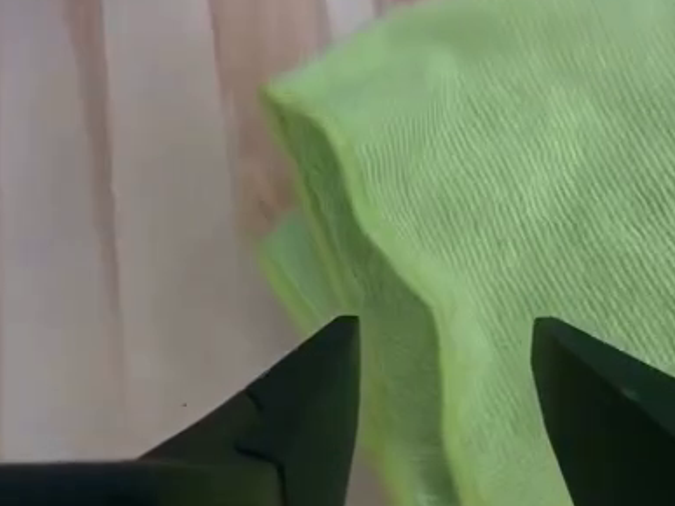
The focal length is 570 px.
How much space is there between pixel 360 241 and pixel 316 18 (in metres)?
0.092

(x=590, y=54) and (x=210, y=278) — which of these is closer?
(x=590, y=54)

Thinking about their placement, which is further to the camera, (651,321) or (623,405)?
(651,321)

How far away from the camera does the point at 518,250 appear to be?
0.146 metres

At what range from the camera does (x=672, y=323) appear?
0.135m

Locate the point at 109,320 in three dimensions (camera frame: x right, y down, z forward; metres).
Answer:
(-0.073, 0.022, 0.195)

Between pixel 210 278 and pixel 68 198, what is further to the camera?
pixel 68 198

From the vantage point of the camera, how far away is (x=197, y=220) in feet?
0.634

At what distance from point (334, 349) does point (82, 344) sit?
135 mm

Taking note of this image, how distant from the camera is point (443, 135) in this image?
0.155 m

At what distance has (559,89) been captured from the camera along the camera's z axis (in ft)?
0.494

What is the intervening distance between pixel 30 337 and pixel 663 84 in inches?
8.37

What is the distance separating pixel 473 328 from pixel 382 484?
5.0cm

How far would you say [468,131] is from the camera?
154mm

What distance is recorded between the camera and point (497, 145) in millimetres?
152

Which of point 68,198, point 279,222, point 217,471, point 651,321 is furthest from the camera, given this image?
point 68,198

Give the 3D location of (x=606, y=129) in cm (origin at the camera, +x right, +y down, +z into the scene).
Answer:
(7.3, -3.3, 14.6)

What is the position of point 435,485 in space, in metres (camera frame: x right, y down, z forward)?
(0.025, 0.060, 0.144)

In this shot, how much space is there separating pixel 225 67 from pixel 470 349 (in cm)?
13.1

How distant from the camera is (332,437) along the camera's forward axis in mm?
82

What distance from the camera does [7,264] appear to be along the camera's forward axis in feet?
0.698

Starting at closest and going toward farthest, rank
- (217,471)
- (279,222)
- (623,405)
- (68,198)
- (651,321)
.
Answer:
(217,471) → (623,405) → (651,321) → (279,222) → (68,198)

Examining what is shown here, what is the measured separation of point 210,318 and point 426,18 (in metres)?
0.113
